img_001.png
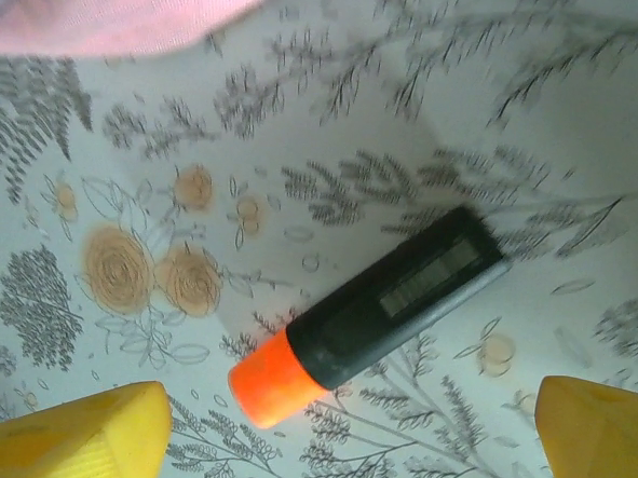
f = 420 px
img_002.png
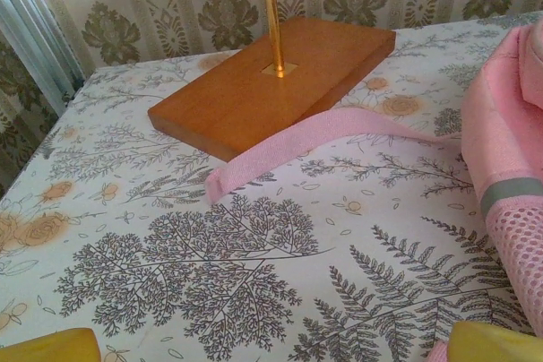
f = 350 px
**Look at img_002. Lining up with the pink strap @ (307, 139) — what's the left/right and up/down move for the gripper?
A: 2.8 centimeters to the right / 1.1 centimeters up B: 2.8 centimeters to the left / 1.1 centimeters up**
A

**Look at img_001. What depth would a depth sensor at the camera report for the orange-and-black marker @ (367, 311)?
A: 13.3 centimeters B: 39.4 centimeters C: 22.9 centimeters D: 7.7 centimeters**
A

